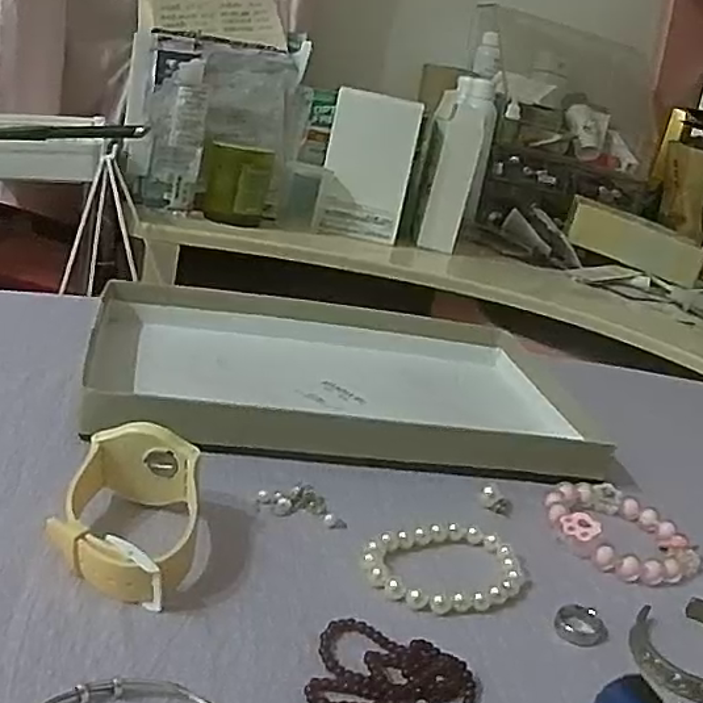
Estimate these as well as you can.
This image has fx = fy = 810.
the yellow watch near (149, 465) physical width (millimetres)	57
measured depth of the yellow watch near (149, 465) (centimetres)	33.7
